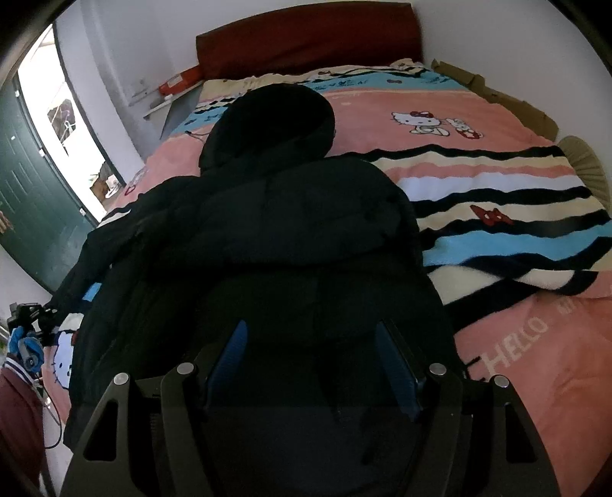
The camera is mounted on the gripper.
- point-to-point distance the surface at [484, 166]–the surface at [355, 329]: 456 millimetres
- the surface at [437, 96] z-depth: 673 millimetres
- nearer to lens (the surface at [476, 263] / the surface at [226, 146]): the surface at [476, 263]
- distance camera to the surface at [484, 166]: 370 millimetres
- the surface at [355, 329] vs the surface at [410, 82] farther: the surface at [410, 82]
